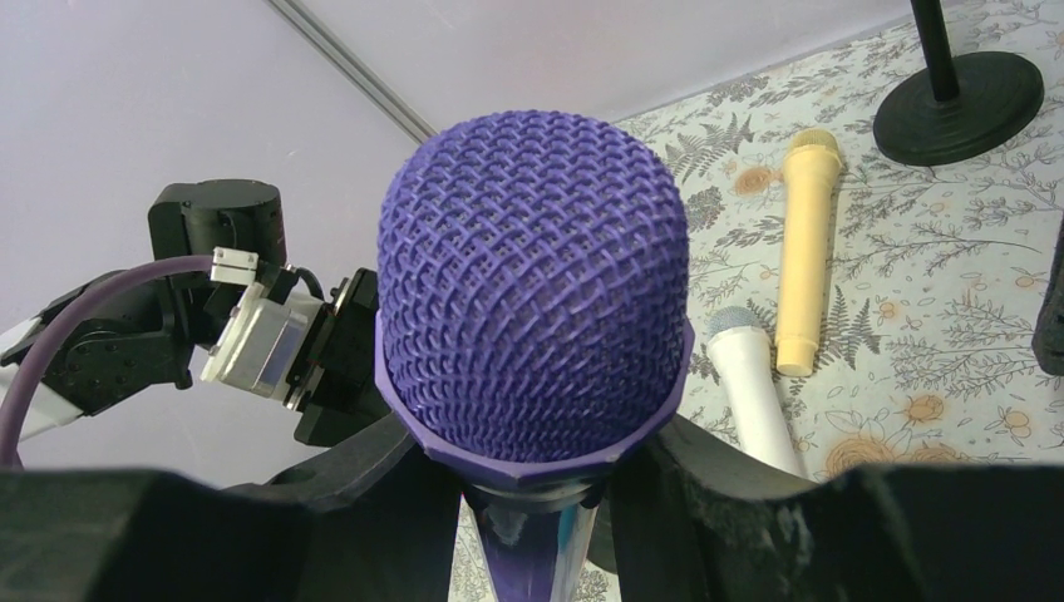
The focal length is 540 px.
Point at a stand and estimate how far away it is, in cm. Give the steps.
Location: (965, 103)
Opposite edges: (908, 78), (1033, 116)
Span in the image = sqrt((1033 - 908)^2 + (116 - 78)^2) = 131 px
Physical span ≈ 10.1 cm
Depth = focal length * physical span / span in the image = 540 * 10.1 / 131 = 41.6 cm
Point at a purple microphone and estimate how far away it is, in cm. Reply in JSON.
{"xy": [537, 335], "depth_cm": 6.1}
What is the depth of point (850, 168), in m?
0.491
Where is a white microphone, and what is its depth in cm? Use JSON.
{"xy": [740, 356], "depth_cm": 40.9}
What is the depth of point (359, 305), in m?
0.304
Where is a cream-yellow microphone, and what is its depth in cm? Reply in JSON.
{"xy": [811, 162], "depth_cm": 46.6}
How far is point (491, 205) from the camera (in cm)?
6.2
